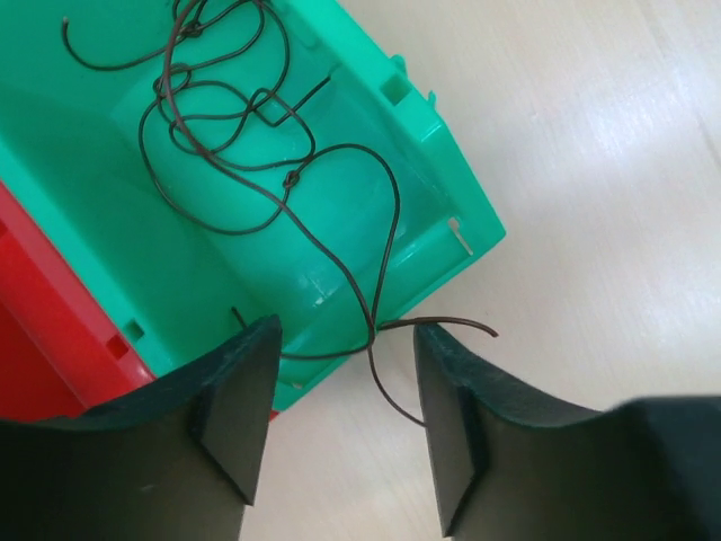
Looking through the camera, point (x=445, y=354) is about 11cm away.
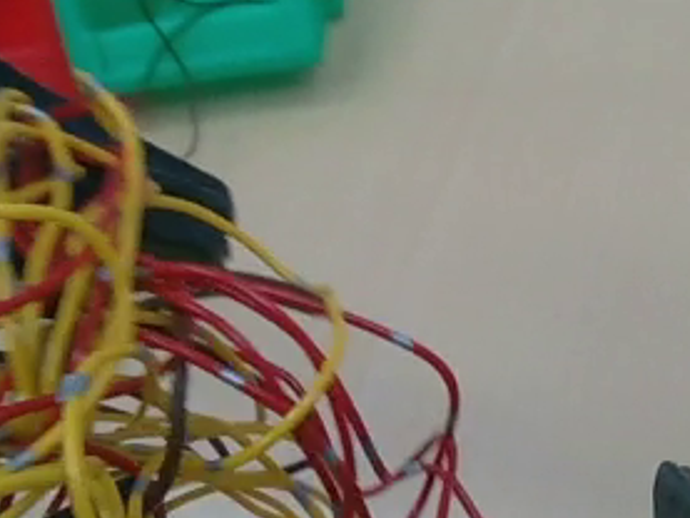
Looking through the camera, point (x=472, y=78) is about 46cm away.
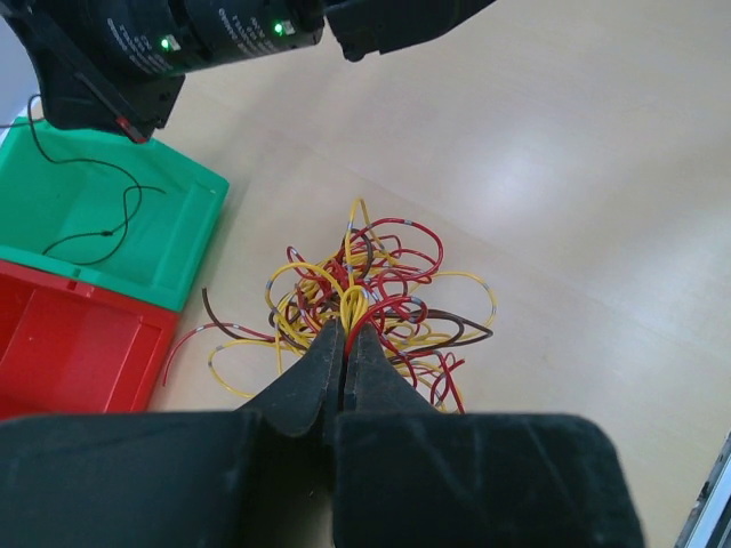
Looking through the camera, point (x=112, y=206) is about 43cm away.
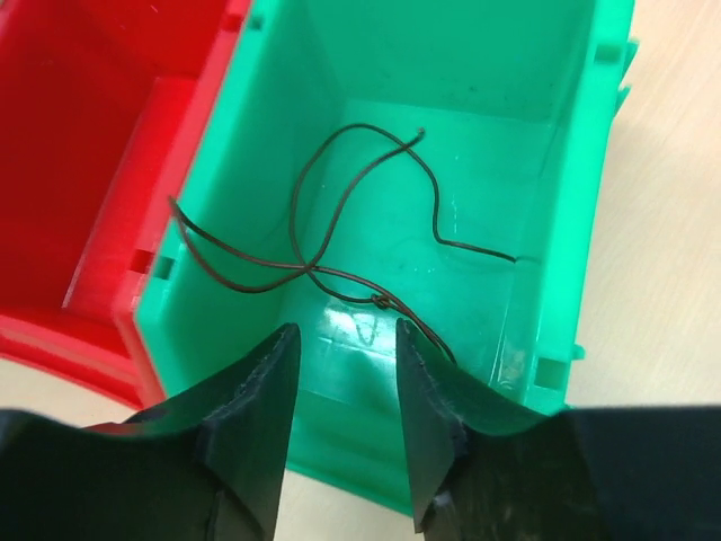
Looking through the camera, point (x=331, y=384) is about 19cm away.
